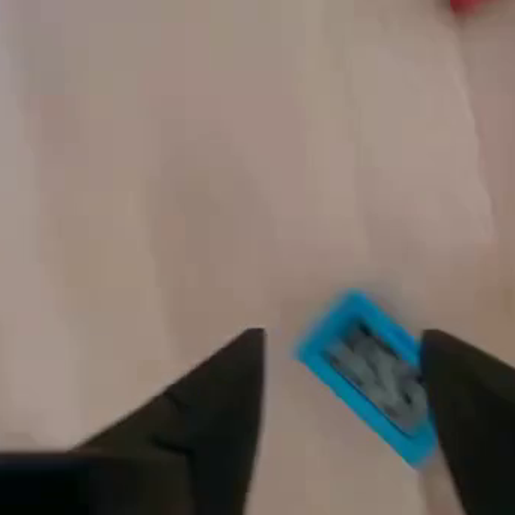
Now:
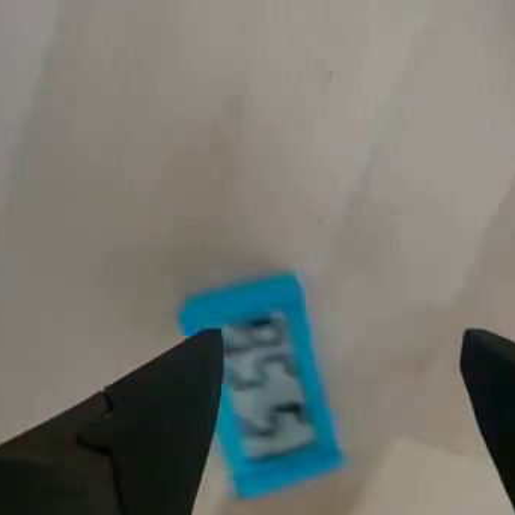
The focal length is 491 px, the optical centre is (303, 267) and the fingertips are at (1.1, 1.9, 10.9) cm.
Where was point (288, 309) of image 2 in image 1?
[365, 316]
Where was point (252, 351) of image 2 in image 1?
[358, 353]
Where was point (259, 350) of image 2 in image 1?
[362, 349]
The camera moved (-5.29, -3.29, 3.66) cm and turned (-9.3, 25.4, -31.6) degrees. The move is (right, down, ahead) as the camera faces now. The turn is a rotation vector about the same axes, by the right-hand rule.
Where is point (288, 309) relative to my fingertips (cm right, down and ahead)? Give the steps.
Match in image 1: (365, 316)
Lens distortion: small
Corrected for the turn = (365, 316) rotated by (9.3, -25.4, 31.6) degrees = (138, 204)
Parallax in x = 138 - 288 = -150 px
Pixels from centre = 138 - 303 = -165 px
Depth = (focal length · move right - pixels from centre · move ahead) / parallax = (491 · (-5.29) - (-165) · 3.66) / (-150) = (-2597.39 - (-603.9)) / (-150) = -1993.49 / (-150) = 13.3 cm
Right of the camera = (x - centre x) · depth / focal length = (288 - 303) · 13.3 / 491 = -0.4 cm
Down from the camera = (y - centre y) · depth / focal length = (309 - 267) · 13.3 / 491 = 1.1 cm
From the fingertips = (right, down, depth) - fingertips = (-0.4, 1.1, 13.3) - (1.1, 1.9, 10.9) = (-1.5, -0.8, 2.4) cm
Would the fingertips close on that exact spot? no
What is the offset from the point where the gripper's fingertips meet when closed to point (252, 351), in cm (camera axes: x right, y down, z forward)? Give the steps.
Match in image 1: (358, 353)
Lens distortion: small
Corrected for the turn = (358, 353) rotated by (9.3, -25.4, 31.6) degrees = (111, 233)
Parallax in x = 111 - 252 = -141 px
Pixels from centre = 111 - 303 = -192 px
Depth = (focal length · move right - pixels from centre · move ahead) / parallax = (491 · (-5.29) - (-192) · 3.66) / (-141) = (-2597.39 - (-702.72)) / (-141) = -1894.67 / (-141) = 13.4 cm
Right of the camera = (x - centre x) · depth / focal length = (252 - 303) · 13.4 / 491 = -1.4 cm
Down from the camera = (y - centre y) · depth / focal length = (351 - 267) · 13.4 / 491 = 2.3 cm
From the fingertips = (right, down, depth) - fingertips = (-1.4, 2.3, 13.4) - (1.1, 1.9, 10.9) = (-2.5, 0.4, 2.5) cm
Would the fingertips close on that exact spot? no
